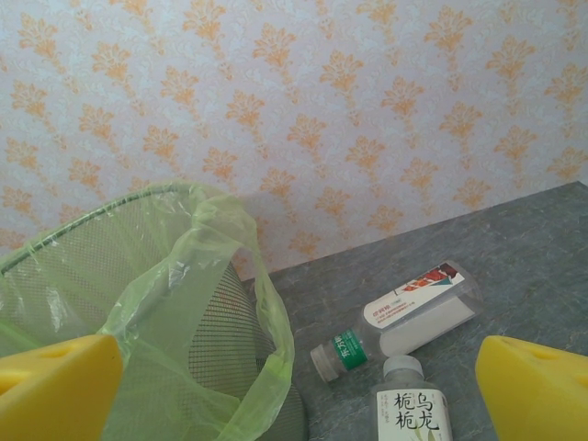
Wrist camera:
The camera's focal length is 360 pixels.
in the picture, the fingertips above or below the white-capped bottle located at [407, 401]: above
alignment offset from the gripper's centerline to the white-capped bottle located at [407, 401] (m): right by 0.101 and down by 0.225
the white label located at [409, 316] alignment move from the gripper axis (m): right by 0.123 and down by 0.199
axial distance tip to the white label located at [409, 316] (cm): 23.9
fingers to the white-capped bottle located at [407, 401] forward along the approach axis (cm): 15.4
